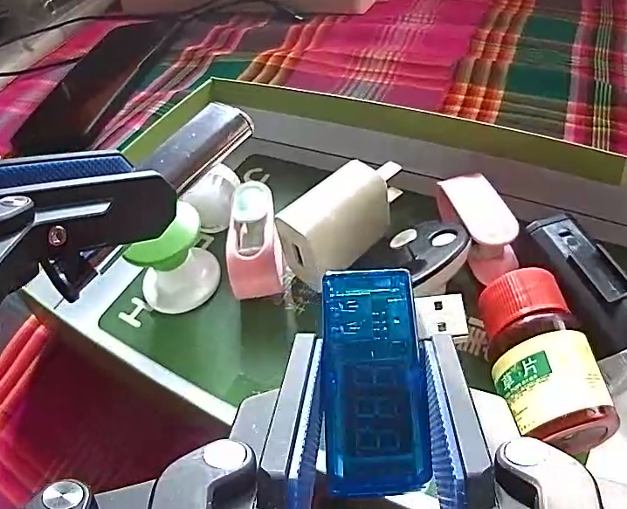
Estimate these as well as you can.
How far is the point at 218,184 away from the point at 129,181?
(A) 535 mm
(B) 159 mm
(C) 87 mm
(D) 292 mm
(C)
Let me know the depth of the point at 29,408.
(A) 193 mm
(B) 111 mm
(A)
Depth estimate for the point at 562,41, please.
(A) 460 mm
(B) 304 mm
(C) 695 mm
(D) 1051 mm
(B)
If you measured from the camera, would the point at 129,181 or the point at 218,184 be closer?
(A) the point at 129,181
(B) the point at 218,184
(A)
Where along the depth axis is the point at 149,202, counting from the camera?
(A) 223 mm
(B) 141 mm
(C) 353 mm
(B)
